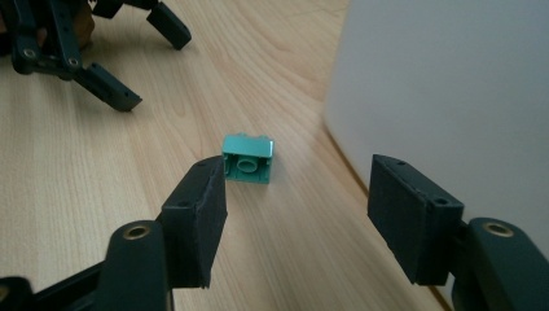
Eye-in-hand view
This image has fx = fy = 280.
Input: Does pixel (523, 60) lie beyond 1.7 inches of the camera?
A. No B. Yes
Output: B
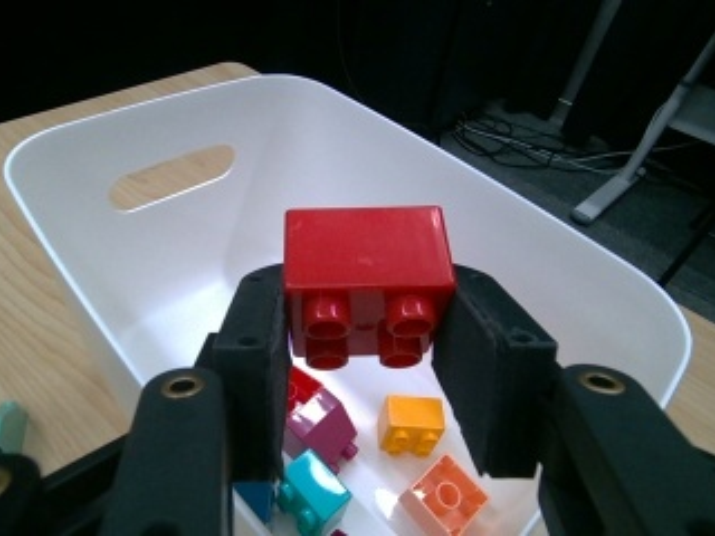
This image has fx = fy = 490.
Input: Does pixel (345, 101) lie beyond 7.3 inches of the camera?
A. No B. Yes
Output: B
